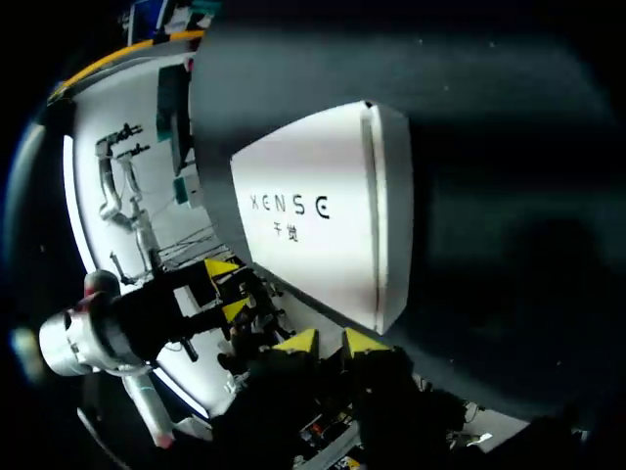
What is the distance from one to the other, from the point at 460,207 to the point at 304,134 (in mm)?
103

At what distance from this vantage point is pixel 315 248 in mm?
150

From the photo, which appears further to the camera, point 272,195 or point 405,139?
point 272,195

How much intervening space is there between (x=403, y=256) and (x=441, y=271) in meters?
0.031

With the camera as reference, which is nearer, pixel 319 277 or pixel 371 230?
pixel 371 230

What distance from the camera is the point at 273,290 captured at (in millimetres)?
2651

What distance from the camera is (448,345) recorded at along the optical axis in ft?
0.450

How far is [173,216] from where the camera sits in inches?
90.04

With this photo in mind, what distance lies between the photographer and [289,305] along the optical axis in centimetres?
254.3

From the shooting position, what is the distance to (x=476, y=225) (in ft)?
0.312

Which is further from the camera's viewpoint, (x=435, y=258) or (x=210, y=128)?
(x=210, y=128)

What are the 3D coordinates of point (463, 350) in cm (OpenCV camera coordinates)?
(11.2, 8.1, 12.7)

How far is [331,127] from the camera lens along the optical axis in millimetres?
95

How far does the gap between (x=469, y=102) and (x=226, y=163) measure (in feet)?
1.266

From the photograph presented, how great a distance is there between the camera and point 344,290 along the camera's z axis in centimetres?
14.4

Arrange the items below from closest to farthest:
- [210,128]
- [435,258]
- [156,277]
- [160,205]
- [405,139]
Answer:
[405,139]
[435,258]
[156,277]
[210,128]
[160,205]

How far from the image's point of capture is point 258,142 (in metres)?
0.156

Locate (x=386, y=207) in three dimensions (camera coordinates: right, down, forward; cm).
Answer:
(3.0, -2.2, 9.8)

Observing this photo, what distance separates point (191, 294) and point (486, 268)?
137.60 inches

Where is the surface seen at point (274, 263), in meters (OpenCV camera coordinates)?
(-0.057, 0.014, 0.219)

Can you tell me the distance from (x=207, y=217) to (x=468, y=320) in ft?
10.750

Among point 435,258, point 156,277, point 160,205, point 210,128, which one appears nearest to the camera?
point 435,258

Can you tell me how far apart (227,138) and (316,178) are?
28.7 centimetres
